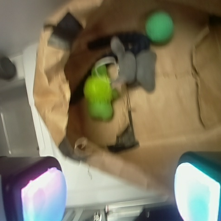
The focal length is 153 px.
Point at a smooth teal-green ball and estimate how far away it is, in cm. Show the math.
Location: (159, 27)
Edges: (145, 27), (173, 27)
Apparent size = 173 − 145 = 28 px
True size ≈ 4.1 cm
Distance from the camera = focal length × true size ÷ apparent size = 153 × 4.1 ÷ 28 = 22.4 cm
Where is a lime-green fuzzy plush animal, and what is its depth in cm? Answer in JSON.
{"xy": [98, 95], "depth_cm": 20.0}
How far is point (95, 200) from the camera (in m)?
0.240
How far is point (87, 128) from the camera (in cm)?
22.6
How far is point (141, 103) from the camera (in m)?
0.232
